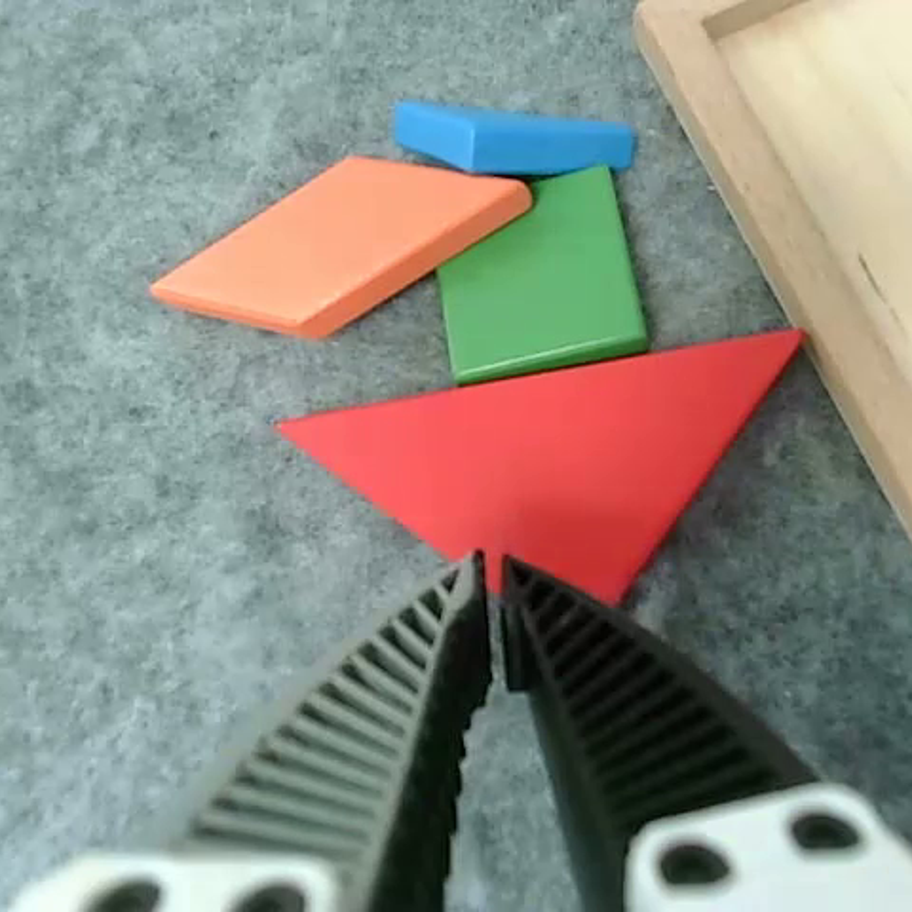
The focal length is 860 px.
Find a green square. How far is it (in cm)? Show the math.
Pixel: (540, 295)
Edges: (441, 295), (627, 258)
Size in the image = √((627 − 441)² + (295 − 258)²) = 190 px
Actual size ≈ 3.6 cm
Distance = focal length × actual size / size in the image = 860 × 3.6 / 190 = 16.3 cm
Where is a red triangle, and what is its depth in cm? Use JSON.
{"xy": [561, 470], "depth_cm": 14.9}
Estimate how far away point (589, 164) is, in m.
0.167
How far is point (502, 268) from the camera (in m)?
0.163
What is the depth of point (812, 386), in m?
0.159
